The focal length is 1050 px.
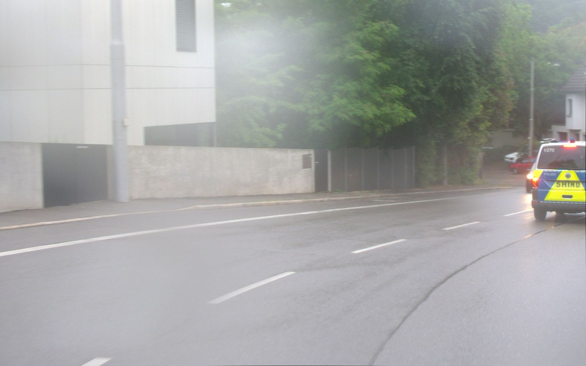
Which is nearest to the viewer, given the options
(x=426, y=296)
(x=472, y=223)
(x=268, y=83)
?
(x=426, y=296)

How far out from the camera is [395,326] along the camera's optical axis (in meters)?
10.0

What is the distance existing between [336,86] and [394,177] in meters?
6.48

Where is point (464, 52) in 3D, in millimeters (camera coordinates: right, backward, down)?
(6520, -39232, -4720)

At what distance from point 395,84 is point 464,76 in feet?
8.47

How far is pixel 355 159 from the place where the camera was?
3912 cm

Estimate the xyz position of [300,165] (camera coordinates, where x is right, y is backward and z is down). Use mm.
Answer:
(306, -34225, -443)

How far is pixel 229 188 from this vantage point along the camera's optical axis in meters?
29.8

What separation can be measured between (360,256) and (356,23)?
75.5 ft

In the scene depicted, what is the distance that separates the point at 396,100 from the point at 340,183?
145 inches

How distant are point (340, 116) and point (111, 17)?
11.7 metres

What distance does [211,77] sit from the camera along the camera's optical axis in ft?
105

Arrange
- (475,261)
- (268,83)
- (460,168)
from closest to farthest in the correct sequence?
(475,261) < (268,83) < (460,168)

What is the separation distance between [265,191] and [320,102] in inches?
257

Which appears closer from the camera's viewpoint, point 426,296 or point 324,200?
point 426,296

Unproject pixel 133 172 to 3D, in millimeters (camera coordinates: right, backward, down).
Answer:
(-3693, -24510, -160)

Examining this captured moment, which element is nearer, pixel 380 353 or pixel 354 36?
pixel 380 353

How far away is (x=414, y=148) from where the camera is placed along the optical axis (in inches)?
1805

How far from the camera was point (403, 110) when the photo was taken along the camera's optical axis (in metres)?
37.8

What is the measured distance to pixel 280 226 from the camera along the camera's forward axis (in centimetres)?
2140

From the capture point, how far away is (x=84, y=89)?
87.1 feet

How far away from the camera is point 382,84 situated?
39.4m

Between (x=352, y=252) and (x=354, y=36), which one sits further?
(x=354, y=36)
